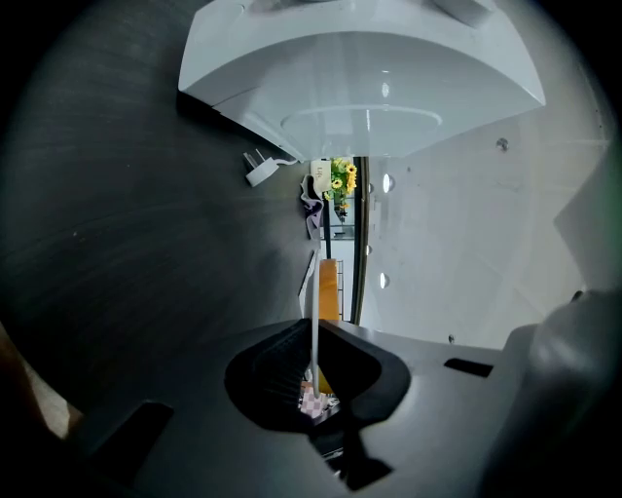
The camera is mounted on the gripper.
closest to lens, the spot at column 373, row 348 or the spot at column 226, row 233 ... spot at column 373, row 348
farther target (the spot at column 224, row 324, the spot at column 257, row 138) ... spot at column 257, row 138
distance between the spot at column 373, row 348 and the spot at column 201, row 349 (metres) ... 0.15
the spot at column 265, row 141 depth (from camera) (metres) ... 0.18
